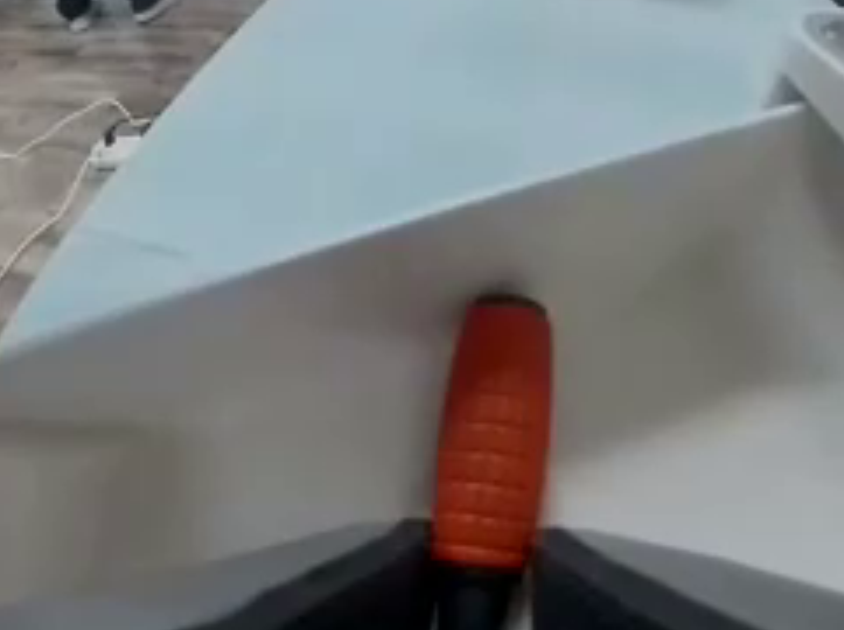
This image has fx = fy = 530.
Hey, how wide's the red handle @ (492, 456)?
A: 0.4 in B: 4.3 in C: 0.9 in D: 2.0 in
C

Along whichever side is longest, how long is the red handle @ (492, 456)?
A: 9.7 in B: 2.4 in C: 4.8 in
B

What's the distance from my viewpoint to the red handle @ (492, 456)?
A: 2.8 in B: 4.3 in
B

